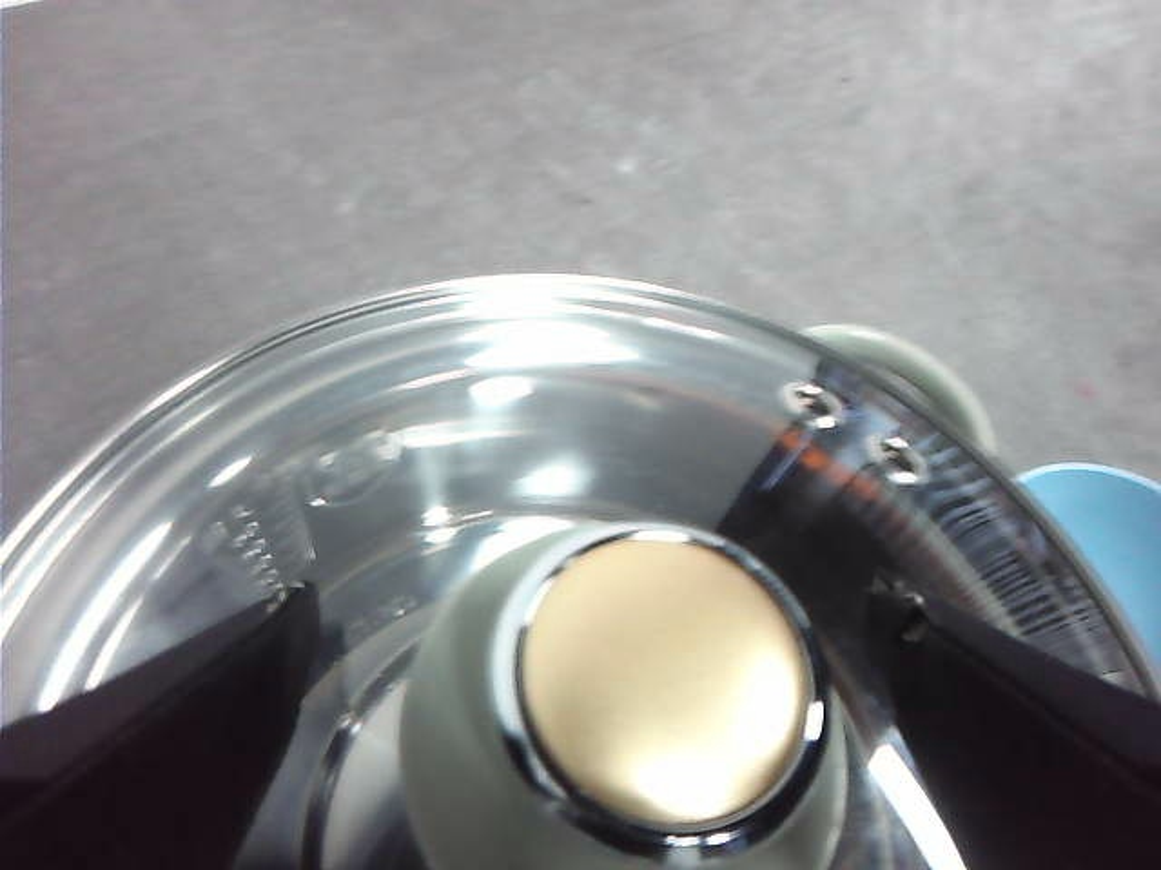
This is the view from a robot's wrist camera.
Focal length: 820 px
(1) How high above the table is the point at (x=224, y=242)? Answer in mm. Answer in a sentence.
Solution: Its height is 0 millimeters.
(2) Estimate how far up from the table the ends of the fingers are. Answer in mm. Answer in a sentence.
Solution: The tips are 175 millimeters up.
